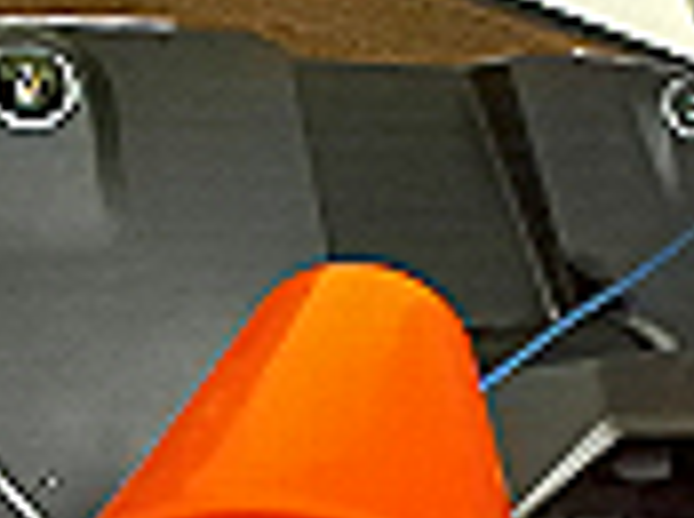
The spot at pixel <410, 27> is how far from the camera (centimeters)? 81.3 cm
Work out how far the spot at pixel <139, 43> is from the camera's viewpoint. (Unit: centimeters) 48.5 cm
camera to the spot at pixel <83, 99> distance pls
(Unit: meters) 0.456 m
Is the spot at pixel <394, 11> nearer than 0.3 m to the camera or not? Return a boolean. false
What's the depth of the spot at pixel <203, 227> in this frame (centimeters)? 45.7 cm
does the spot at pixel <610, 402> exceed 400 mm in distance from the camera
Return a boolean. false
